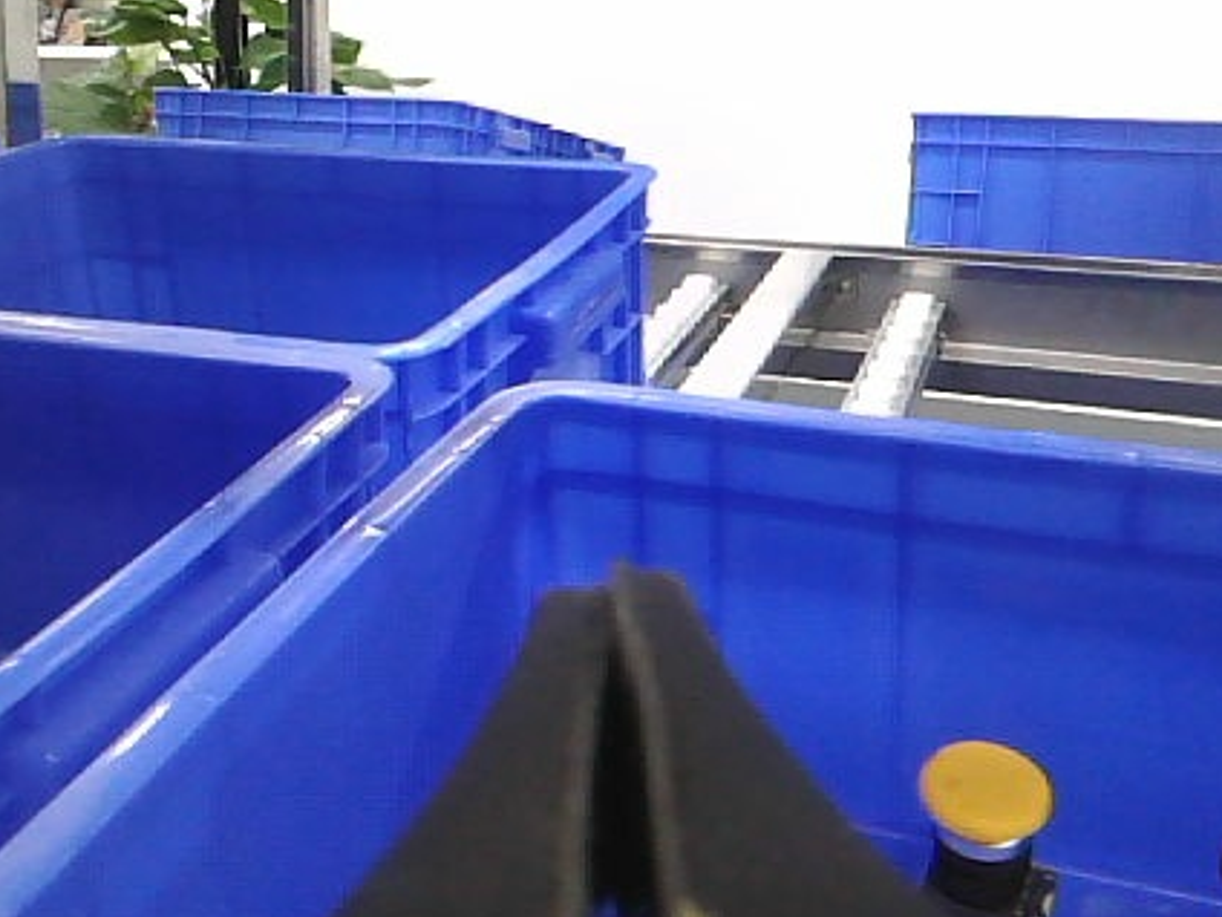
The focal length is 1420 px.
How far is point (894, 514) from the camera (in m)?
0.470
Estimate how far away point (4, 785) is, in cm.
34.6
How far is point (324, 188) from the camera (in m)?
0.886
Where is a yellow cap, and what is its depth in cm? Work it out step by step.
Pixel: (987, 791)
Edge pixels: (920, 793), (1050, 793)
Size in pixels = 1050 - 920 = 130 px
Physical size: about 3.7 cm
Depth = focal length * physical size / size in pixels = 1420 * 3.7 / 130 = 40.4 cm
